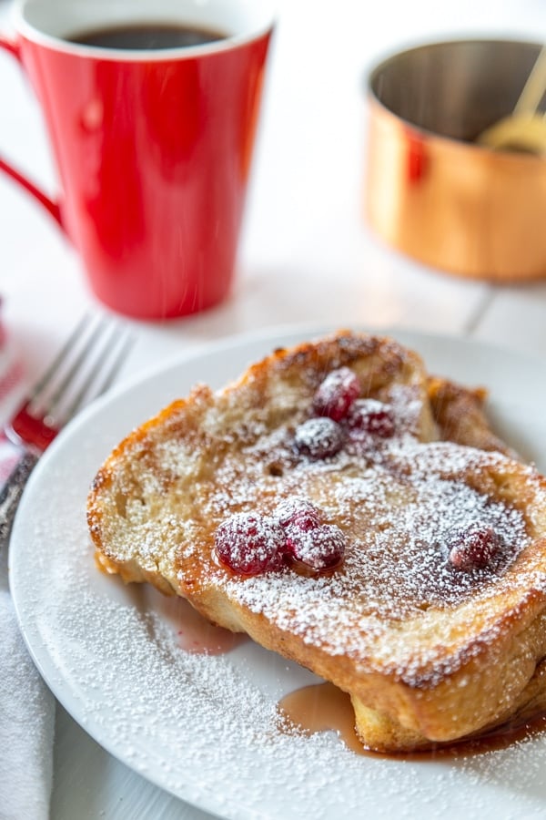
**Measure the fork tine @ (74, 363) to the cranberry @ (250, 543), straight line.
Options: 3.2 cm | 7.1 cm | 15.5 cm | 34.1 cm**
15.5 cm

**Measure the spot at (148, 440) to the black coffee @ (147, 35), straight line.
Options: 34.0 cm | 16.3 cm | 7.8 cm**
16.3 cm

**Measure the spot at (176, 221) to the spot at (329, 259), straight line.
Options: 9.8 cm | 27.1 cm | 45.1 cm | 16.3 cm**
9.8 cm

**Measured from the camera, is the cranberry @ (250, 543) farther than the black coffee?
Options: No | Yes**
No

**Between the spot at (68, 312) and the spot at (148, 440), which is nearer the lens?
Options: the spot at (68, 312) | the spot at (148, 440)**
the spot at (148, 440)

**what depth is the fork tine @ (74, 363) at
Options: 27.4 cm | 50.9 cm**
50.9 cm

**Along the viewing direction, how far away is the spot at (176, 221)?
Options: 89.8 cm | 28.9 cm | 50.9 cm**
50.9 cm

